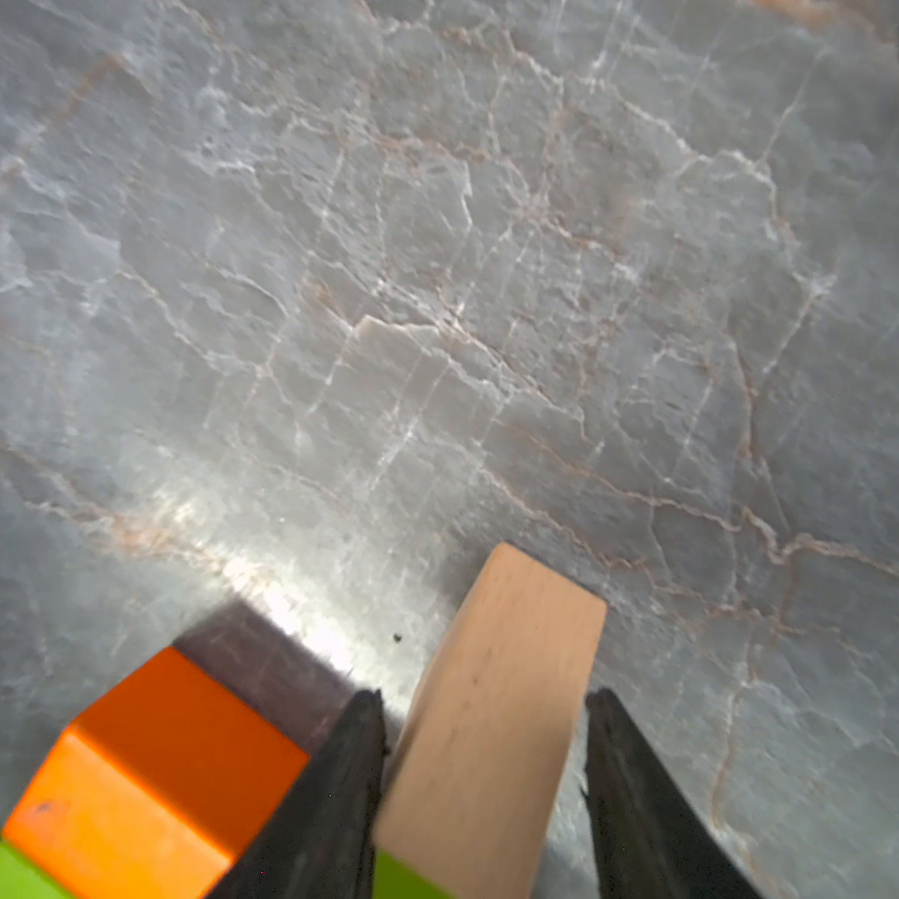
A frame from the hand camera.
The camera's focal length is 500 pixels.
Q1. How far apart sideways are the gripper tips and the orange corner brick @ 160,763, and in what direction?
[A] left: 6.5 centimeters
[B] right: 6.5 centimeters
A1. A

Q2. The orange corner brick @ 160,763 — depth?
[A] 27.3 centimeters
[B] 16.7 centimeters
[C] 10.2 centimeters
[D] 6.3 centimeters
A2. C

